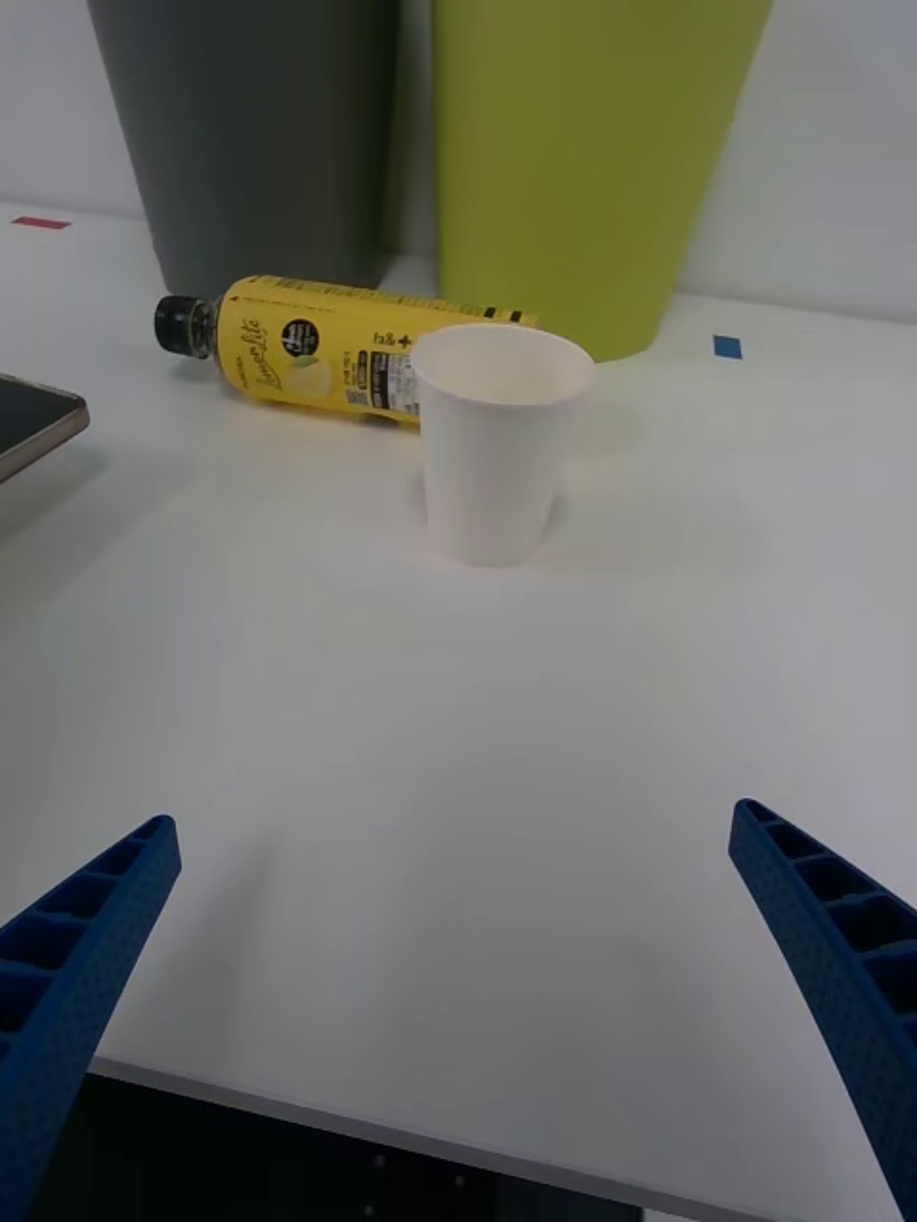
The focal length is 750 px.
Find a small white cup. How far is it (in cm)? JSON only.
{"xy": [495, 422], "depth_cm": 26.8}
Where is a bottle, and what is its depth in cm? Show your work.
Pixel: (262, 337)
Endpoints: (332, 408), (349, 289)
Apparent span = sqrt((349 - 332)^2 + (408 - 289)^2) = 120 px
Actual span: about 6.0 cm
Distance from the camera = focal length * actual span / apparent span = 750 * 6.0 / 120 = 37.5 cm
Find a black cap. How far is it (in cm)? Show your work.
Pixel: (172, 325)
Endpoints: (181, 296), (181, 354)
Apparent span = 354 - 296 = 58 px
Actual span: about 3.0 cm
Distance from the camera = focal length * actual span / apparent span = 750 * 3.0 / 58 = 38.8 cm
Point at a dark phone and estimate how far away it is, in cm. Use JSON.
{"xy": [29, 422], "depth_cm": 31.3}
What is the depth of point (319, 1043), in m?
0.183
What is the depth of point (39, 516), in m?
0.329
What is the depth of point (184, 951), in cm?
19.7
